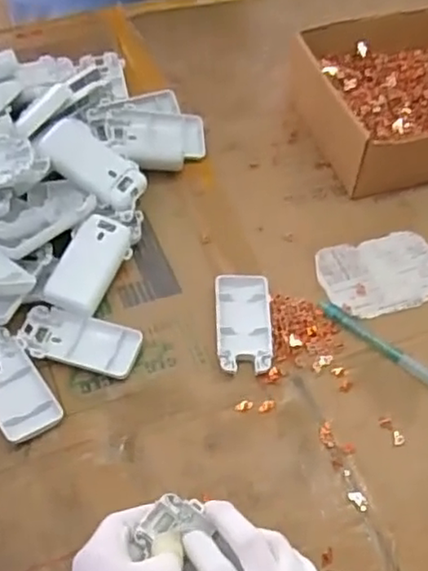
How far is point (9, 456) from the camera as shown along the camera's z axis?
475mm

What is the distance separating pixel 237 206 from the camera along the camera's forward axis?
2.100 feet

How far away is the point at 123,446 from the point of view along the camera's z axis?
19.10 inches

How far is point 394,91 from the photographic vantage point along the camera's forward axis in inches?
28.45

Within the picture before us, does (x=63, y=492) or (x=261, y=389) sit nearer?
(x=63, y=492)

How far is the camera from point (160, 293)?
57.3 cm

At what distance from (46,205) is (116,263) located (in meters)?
0.09

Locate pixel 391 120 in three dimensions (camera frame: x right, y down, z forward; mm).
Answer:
(185, -167, 709)

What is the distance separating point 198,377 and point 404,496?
0.19 meters

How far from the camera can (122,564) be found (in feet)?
1.25

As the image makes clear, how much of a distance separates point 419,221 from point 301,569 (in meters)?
0.38

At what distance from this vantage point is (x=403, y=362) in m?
0.53

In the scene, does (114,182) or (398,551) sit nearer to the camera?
(398,551)

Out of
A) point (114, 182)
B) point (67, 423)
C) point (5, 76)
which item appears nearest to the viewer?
point (67, 423)

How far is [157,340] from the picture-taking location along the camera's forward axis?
546 millimetres

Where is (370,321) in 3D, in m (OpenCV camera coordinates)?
(0.137, 0.033, 0.566)

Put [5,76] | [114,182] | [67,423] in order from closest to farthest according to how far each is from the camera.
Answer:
1. [67,423]
2. [114,182]
3. [5,76]

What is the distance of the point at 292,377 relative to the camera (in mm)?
523

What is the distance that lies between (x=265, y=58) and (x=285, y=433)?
1.482 feet

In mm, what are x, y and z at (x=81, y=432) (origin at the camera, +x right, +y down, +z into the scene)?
(-101, 113, 489)

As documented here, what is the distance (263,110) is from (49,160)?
23.9 cm

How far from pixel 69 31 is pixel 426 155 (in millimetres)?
425

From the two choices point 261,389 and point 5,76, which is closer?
point 261,389
